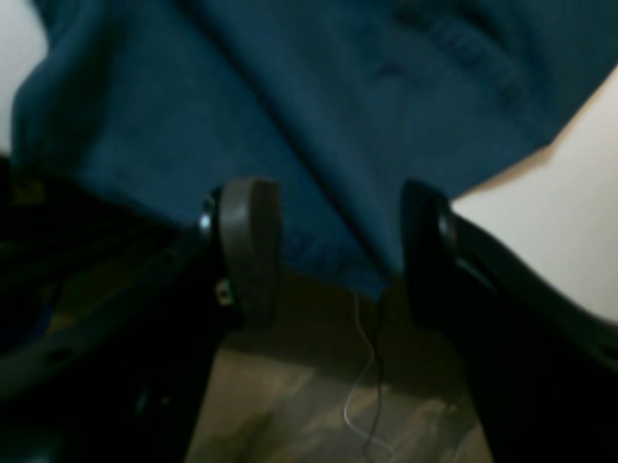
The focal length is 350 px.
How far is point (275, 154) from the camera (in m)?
0.18
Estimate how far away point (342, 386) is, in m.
1.03
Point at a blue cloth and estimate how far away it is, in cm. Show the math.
Pixel: (340, 97)
Endpoints: (13, 147), (541, 147)
Size in the image = 541 − 13 = 528 px
Real size ≈ 26.2 cm
Distance = focal length × real size / size in the image = 350 × 26.2 / 528 = 17.4 cm
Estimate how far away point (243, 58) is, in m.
0.17
